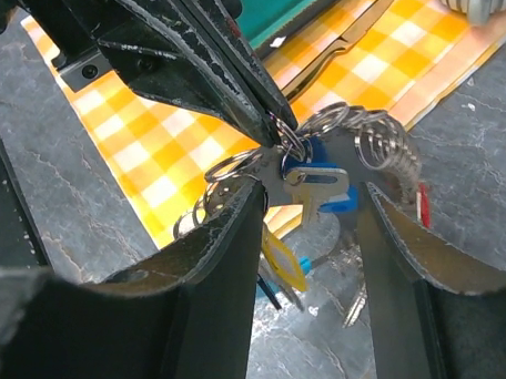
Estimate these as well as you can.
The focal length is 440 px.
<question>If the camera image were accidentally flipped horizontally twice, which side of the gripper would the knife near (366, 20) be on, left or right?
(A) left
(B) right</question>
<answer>(B) right</answer>
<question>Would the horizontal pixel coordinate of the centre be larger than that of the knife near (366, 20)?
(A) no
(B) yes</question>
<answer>(A) no</answer>
